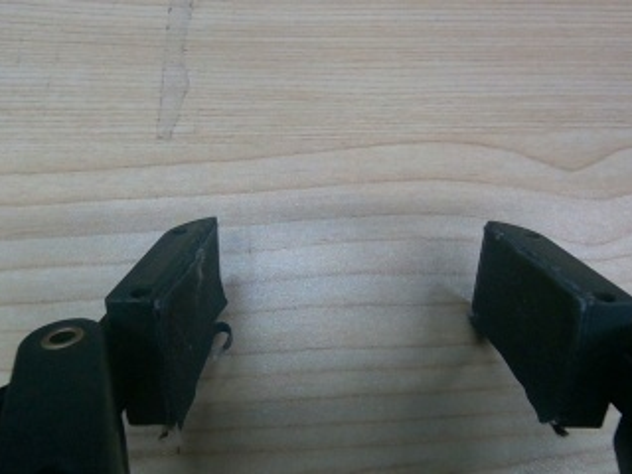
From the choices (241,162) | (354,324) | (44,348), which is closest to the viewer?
(44,348)

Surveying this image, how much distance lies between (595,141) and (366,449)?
0.11m

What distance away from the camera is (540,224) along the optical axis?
116mm

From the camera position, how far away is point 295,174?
12.1 cm

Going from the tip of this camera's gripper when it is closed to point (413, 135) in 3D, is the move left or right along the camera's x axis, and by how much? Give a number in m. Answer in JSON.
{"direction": "right", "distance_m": 0.021}

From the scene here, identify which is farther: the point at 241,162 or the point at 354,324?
the point at 241,162

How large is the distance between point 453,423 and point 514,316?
3.0cm

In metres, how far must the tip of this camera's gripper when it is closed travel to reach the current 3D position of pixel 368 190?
0.02

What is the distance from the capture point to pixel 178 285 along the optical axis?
0.07m

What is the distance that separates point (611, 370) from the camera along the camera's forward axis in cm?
6.7

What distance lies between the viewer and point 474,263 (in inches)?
4.38

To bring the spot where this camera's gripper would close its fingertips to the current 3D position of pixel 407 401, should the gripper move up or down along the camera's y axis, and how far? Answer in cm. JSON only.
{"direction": "down", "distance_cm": 3.0}

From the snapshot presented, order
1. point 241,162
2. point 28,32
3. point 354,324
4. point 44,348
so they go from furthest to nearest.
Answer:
point 28,32, point 241,162, point 354,324, point 44,348

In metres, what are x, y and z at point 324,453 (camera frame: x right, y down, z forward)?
(0.002, 0.045, 0.089)

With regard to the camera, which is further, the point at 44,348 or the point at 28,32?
the point at 28,32

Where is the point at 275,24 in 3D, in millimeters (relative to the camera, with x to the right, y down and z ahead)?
(-14, -76, 151)

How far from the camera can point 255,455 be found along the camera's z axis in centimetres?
8.9

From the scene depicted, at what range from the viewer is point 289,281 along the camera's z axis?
10.6 centimetres

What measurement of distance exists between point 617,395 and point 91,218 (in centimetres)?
12.0

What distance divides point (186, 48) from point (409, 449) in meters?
0.14

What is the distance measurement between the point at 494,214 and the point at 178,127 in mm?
95

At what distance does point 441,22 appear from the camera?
155mm

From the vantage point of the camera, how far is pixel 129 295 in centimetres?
6.4

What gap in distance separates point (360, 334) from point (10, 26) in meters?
0.16

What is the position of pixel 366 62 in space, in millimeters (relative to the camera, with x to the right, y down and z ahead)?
(17, -59, 144)

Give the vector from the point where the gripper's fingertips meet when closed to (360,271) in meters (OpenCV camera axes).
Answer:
(0.003, 0.002, -0.004)
